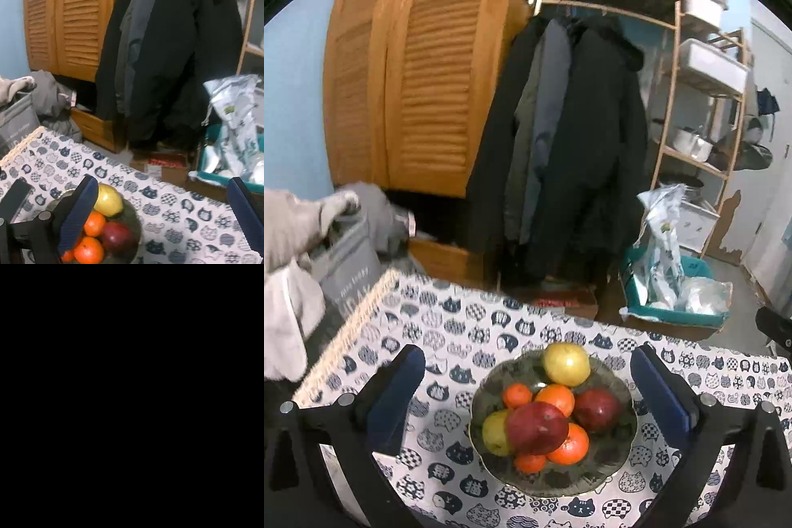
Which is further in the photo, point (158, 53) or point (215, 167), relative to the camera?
point (215, 167)

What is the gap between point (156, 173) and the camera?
2.588ft

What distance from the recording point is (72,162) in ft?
1.772

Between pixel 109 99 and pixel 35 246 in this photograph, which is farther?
pixel 109 99

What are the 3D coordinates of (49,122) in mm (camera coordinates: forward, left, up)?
(920, 456, 50)

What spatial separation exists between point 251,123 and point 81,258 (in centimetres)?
69.0

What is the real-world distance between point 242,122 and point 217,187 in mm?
255

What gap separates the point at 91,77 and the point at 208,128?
1.887 feet

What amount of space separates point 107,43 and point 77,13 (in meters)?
0.268

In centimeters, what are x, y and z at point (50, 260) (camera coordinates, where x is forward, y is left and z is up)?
(5.1, 3.4, -4.7)

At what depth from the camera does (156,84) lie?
0.551m

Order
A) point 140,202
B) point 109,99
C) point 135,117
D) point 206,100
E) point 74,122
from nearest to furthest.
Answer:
point 140,202
point 206,100
point 135,117
point 109,99
point 74,122

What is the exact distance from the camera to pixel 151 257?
306 mm

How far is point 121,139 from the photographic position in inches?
40.62

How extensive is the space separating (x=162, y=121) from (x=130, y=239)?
1.676 ft

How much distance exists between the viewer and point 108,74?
66.6cm

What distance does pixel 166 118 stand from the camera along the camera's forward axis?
70.9 cm

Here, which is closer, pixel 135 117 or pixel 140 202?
pixel 140 202

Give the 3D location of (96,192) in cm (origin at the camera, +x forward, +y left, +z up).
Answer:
(11.3, 2.4, -3.9)

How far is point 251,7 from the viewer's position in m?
0.459

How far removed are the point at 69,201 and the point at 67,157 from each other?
0.502m

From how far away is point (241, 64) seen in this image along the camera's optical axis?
59.1cm

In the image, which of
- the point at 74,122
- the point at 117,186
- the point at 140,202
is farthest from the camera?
the point at 74,122
